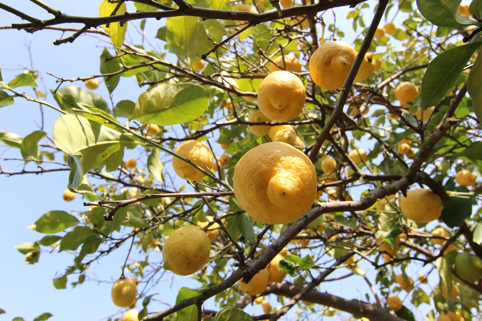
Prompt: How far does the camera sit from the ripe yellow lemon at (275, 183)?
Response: 264 mm

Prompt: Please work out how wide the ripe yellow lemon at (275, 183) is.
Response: 68 mm

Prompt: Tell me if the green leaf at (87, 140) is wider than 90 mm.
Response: No

